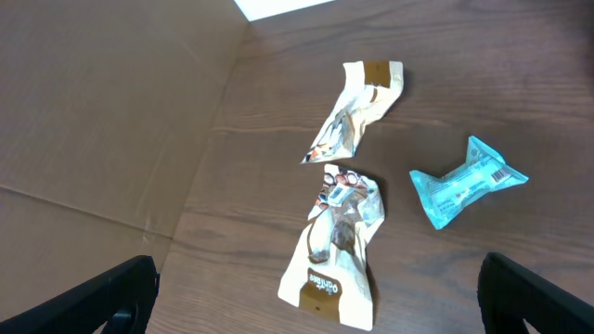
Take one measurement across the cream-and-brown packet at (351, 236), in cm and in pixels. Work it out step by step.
True size ≈ 20.1 cm
Edge pixels: (322, 315), (372, 180)
Size in the image = √((372 − 322)² + (315 − 180)²) = 144 px
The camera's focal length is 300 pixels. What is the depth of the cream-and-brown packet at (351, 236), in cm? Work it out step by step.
Depth = focal length × true size ÷ size in the image = 300 × 20.1 ÷ 144 = 41.9 cm
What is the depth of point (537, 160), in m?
0.391
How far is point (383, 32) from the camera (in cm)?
59.7
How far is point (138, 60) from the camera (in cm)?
55.4
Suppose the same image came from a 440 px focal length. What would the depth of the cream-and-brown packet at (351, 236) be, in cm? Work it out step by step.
Depth = focal length × true size ÷ size in the image = 440 × 20.1 ÷ 144 = 61.4 cm
